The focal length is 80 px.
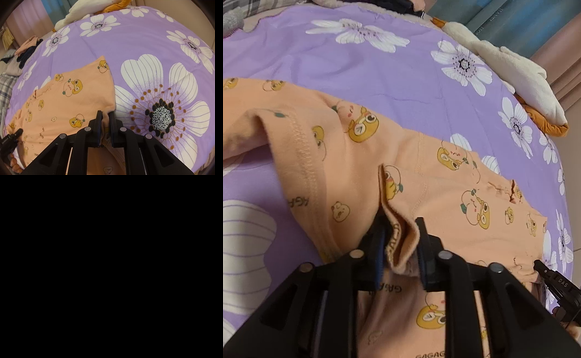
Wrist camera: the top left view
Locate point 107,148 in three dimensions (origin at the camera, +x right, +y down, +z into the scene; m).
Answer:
(0.000, 0.069, 0.087)

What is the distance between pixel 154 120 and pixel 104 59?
13.6 centimetres

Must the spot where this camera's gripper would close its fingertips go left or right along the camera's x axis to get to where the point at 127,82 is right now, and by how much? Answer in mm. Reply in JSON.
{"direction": "right", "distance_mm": 33}

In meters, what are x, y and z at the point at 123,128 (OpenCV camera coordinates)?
(0.016, 0.036, 0.075)

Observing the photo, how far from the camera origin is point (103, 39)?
0.803ft

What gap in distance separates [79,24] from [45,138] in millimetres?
575

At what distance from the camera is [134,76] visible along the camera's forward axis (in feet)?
0.446

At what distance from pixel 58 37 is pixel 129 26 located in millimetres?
441

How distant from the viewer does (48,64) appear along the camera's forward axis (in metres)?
0.274

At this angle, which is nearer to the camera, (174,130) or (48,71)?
(174,130)

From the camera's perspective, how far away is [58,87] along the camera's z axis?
6.52 inches

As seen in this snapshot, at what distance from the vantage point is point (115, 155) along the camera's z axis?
0.080 m

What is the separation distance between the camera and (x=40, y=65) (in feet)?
1.052

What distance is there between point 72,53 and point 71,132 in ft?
0.808

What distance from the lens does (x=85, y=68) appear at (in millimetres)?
165

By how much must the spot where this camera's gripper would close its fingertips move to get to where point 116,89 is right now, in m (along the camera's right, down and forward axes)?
(0.013, -0.041, 0.002)

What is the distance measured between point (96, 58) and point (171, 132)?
8.22 inches

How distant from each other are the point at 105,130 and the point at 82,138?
0.131 ft

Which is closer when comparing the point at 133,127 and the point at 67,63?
the point at 133,127

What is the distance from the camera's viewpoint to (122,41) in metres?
0.209

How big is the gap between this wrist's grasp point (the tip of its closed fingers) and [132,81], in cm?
6.8

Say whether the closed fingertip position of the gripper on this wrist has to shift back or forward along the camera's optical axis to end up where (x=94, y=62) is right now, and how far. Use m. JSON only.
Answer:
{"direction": "forward", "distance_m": 0.034}

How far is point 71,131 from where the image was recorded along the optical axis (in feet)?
0.357

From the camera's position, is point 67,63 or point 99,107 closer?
point 99,107

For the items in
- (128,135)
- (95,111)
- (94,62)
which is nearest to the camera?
(128,135)

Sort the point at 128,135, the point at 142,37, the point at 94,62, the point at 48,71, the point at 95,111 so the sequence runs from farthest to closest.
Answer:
the point at 48,71 → the point at 142,37 → the point at 94,62 → the point at 95,111 → the point at 128,135

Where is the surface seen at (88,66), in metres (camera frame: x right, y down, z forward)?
(-0.040, -0.057, 0.166)
